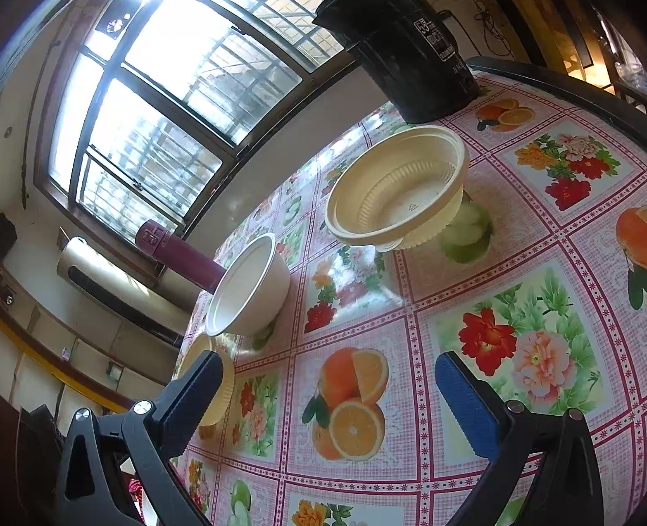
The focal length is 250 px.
shallower of the point at (160,157) and the point at (292,96)	point at (292,96)
shallower of the point at (469,390) and the point at (272,357)	point at (469,390)
camera range to the point at (126,166) (m)	1.30
estimated depth of the point at (226,182) (m)	1.30
the point at (115,351) z distance from camera (m)	1.49
